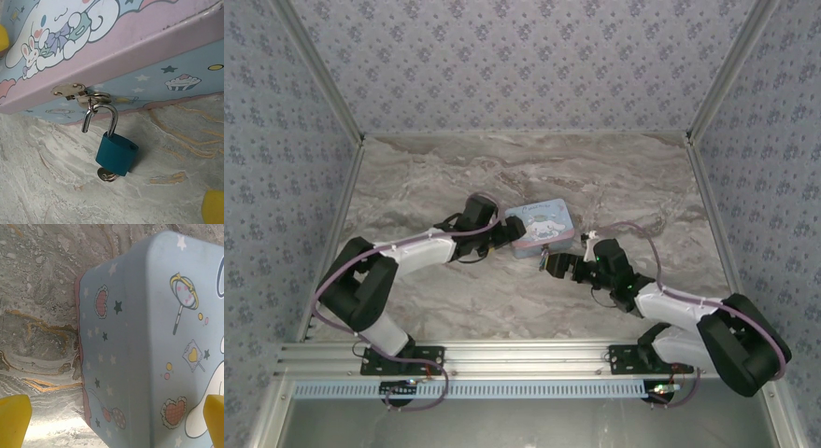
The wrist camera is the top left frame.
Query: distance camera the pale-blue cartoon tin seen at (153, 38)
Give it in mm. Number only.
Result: 75
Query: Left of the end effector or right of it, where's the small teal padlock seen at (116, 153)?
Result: right
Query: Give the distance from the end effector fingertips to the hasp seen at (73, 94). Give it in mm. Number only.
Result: 59
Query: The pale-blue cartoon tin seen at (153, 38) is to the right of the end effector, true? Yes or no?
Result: yes
